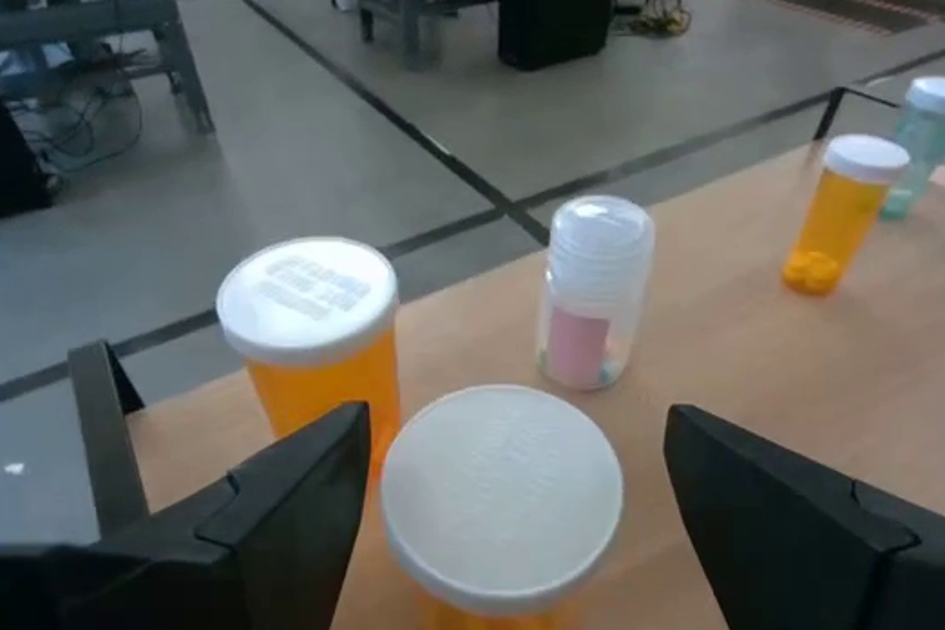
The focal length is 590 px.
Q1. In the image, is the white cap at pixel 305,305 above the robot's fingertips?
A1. Yes.

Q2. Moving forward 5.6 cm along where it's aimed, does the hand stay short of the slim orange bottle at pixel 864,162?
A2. Yes.

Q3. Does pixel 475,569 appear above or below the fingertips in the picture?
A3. Pixel 475,569 appears below the fingertips in the picture.

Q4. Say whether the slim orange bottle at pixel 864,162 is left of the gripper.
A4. No.

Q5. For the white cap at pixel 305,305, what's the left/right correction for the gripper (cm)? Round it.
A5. The horizontal offset in the image from the tool tip to the white cap at pixel 305,305 is 5 cm left.

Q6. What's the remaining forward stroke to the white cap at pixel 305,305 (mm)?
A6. Along the tool axis, the white cap at pixel 305,305 sits beyond the tool tip by 43 mm.

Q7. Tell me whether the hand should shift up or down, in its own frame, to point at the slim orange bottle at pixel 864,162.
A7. In the gripper's frame, pointing straight at the slim orange bottle at pixel 864,162 requires the gripper to move up.

